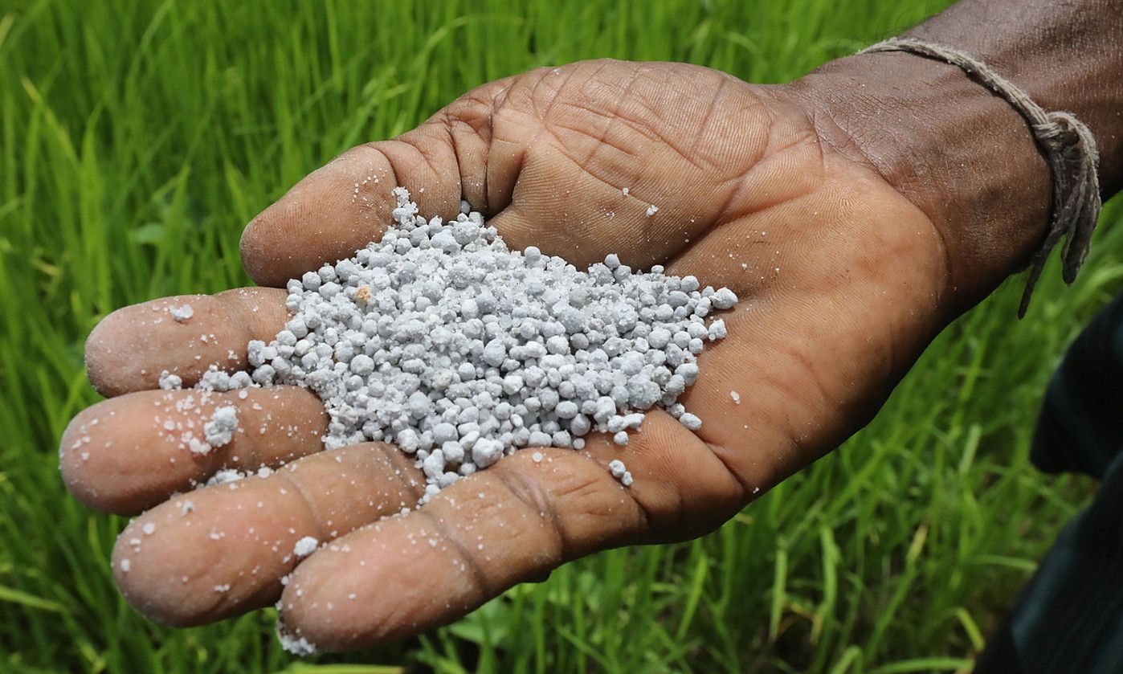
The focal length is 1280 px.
The camera sees the fertilizer pellet pile at a depth of 220 mm.
A straight line from the fertilizer pellet pile seen at (482, 345) to the surface at (1097, 57) would be 134 mm long.
From where the picture was taken, the surface at (1084, 30) is about 251 mm away.
The camera sees the surface at (953, 110) at a depth of 246 mm.
The surface at (851, 138) has a depth from the camera of 245 mm.
The camera sees the surface at (1097, 57) at a depth of 250 mm.
The 3D distance between the surface at (851, 138) and the surface at (1084, 30) comes to 53 mm.
